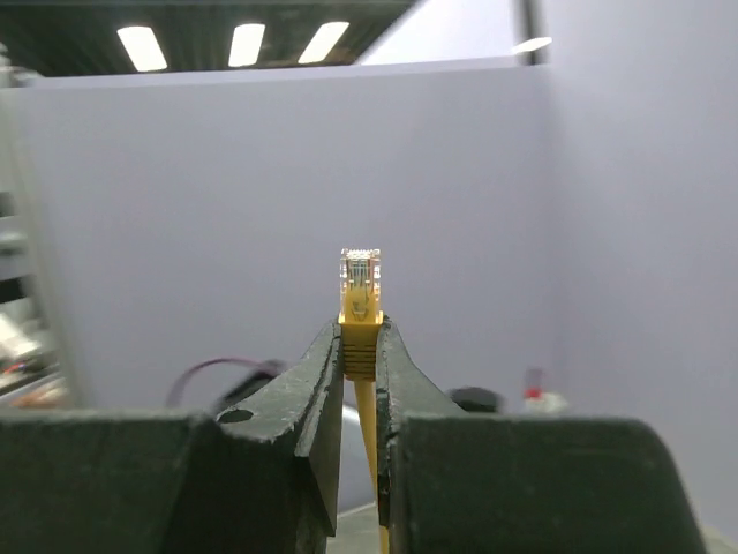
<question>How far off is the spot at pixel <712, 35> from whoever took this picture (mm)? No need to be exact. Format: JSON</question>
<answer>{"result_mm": 659}</answer>
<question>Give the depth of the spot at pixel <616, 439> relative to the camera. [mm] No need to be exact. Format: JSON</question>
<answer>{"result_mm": 34}</answer>
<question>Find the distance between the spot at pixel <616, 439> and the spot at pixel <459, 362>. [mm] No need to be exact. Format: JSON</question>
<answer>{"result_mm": 1054}</answer>
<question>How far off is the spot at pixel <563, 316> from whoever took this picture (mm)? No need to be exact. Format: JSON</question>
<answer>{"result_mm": 1043}</answer>
